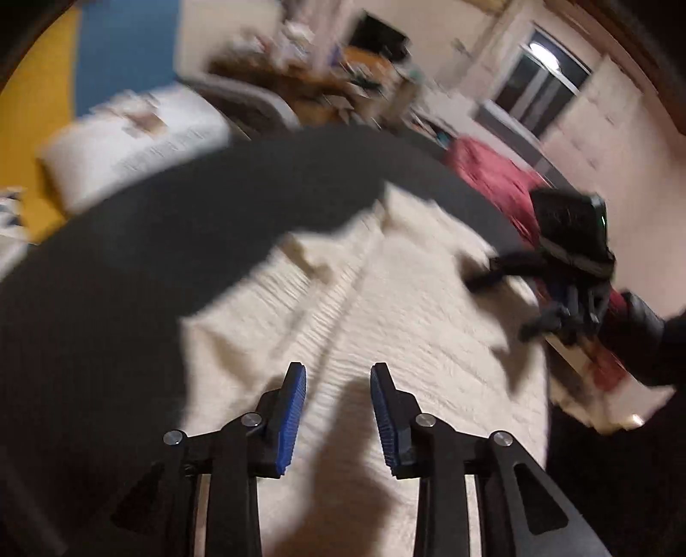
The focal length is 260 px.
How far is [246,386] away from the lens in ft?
0.399

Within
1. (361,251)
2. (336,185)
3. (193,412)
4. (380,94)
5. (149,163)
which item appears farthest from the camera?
(380,94)

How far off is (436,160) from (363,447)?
65.7 centimetres

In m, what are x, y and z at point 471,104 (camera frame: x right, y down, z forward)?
(1.380, -2.009, 1.896)

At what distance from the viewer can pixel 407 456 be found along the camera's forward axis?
65mm

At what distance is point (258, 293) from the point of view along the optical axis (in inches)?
6.47

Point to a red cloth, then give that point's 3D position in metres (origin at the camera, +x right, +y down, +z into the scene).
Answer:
[493,180], at (0.649, -0.493, 0.875)

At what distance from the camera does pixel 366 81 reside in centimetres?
127.2

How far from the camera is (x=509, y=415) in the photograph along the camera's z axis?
0.489 ft

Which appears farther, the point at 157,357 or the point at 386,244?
the point at 386,244

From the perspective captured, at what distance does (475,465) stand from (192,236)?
22.2cm

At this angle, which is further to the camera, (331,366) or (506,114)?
(506,114)

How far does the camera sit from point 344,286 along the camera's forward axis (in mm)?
180

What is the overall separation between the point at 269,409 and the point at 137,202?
0.228 m

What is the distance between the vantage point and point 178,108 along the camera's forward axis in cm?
45.5

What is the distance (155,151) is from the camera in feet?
1.363

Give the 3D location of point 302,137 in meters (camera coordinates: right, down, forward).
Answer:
(-0.055, -0.259, 0.364)

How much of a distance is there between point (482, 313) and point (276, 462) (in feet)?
0.682
